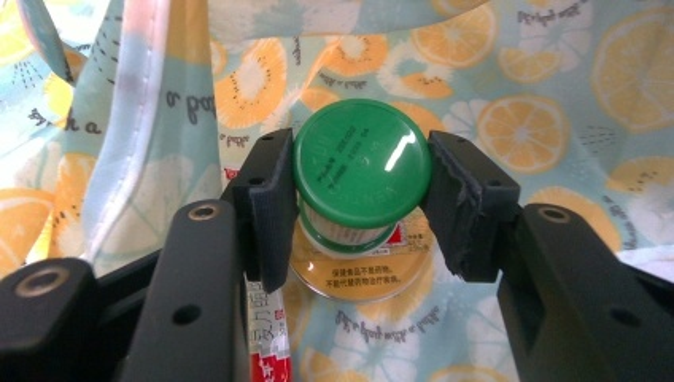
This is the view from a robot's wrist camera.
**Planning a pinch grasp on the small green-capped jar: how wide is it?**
1.4 inches.

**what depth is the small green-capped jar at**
3.6 inches.

